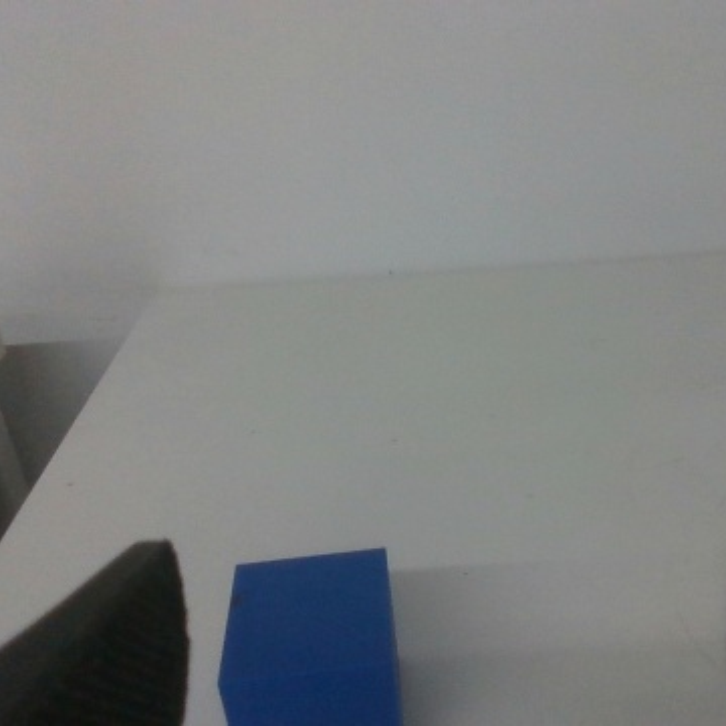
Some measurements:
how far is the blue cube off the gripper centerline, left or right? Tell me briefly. Approximately 4 centimetres left.
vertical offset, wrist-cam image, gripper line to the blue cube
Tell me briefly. Go 11 centimetres down.
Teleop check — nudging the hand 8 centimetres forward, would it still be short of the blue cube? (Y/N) Y
